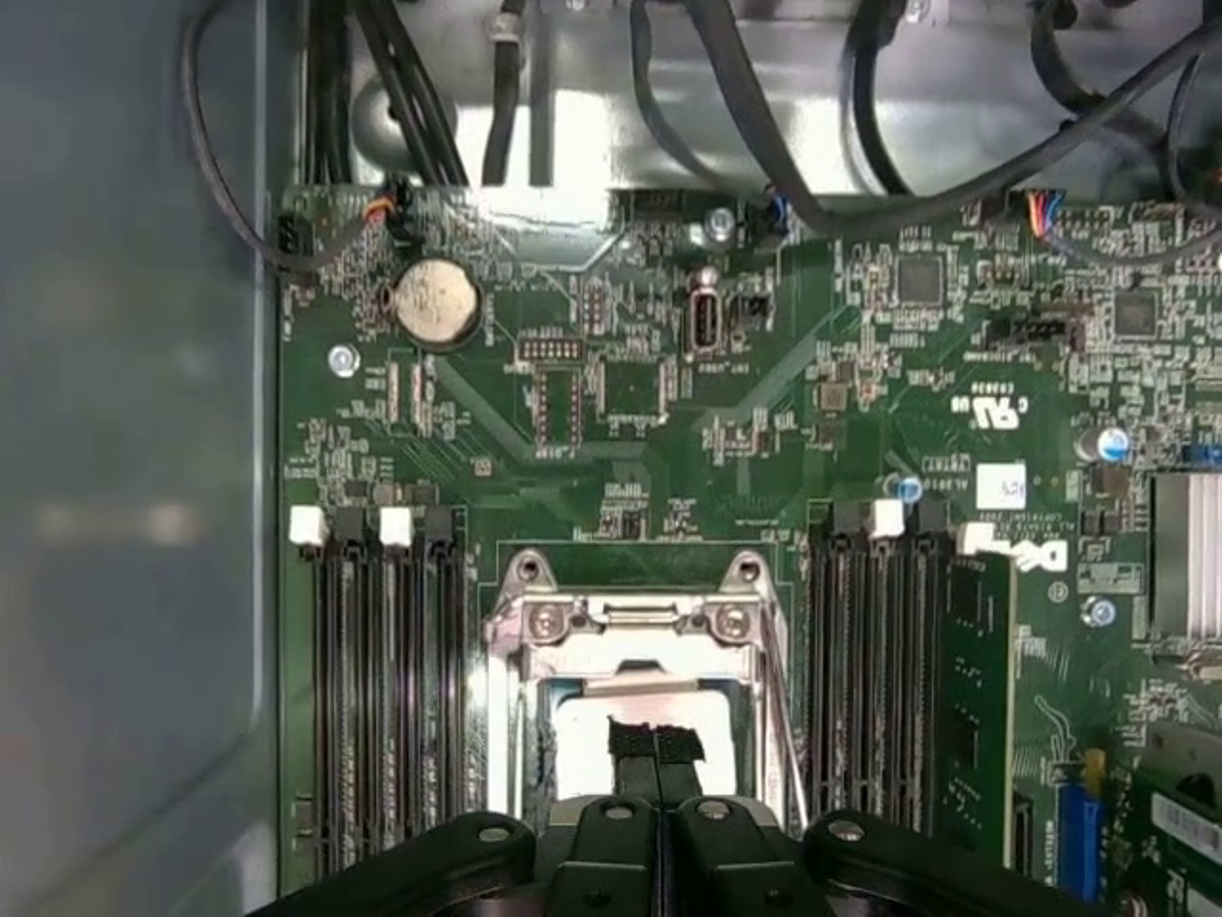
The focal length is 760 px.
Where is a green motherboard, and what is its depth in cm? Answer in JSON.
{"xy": [600, 392], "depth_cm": 19.3}
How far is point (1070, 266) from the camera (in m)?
0.197
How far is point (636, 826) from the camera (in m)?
0.108
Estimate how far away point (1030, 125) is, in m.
0.210
